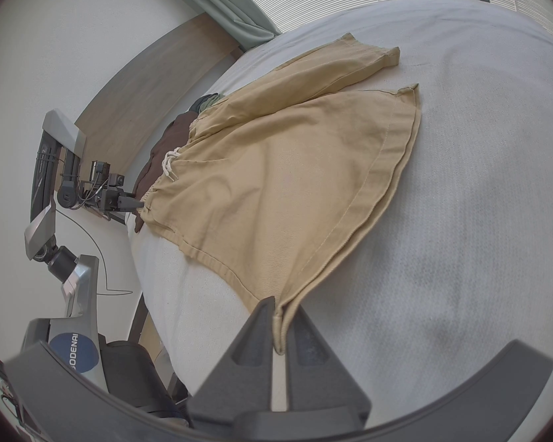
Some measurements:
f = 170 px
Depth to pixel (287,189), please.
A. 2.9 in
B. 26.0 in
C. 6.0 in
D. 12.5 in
C
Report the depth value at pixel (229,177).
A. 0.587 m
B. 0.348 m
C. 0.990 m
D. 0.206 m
D
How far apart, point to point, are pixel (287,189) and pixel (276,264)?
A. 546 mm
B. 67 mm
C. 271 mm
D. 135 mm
B
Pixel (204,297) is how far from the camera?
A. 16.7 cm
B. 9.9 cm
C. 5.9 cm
A
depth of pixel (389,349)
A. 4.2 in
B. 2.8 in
B
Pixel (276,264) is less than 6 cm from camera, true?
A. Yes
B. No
B
